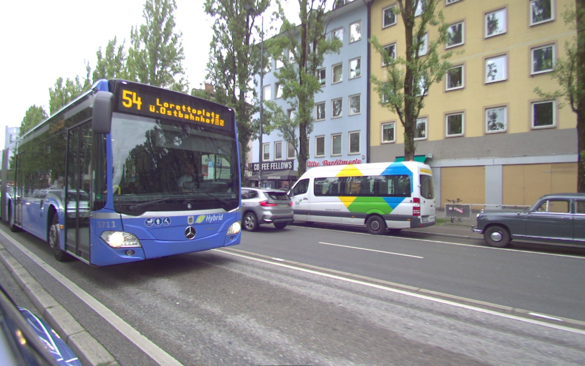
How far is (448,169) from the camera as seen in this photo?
19653mm

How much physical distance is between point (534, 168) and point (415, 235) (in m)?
10.8

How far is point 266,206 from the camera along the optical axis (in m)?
10.7

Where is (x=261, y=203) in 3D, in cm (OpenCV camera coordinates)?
(-95, 75, 1087)

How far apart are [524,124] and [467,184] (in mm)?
4320

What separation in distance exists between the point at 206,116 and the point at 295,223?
5.64m

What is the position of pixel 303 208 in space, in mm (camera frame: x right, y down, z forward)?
(574, 919, 10934)

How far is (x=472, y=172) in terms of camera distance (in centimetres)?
1874

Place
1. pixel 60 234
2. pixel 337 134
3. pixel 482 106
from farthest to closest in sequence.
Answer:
pixel 337 134, pixel 482 106, pixel 60 234

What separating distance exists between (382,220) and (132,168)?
8.00 metres

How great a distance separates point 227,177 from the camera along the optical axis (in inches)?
245

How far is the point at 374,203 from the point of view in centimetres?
1088

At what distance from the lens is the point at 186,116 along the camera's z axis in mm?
5482

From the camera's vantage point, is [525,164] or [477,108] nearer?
[525,164]

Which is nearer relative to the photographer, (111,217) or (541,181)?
(111,217)

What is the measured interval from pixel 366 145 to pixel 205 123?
19592 millimetres

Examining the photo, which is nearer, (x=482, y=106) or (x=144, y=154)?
(x=144, y=154)

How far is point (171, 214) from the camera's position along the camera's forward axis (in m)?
4.91

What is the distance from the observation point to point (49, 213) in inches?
251

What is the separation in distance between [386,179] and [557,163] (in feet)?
39.8

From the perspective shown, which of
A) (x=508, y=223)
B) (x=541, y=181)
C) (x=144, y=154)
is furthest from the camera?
(x=541, y=181)

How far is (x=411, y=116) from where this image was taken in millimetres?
15578

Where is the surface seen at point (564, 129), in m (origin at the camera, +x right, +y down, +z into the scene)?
(14.59, -2.68, 16.04)
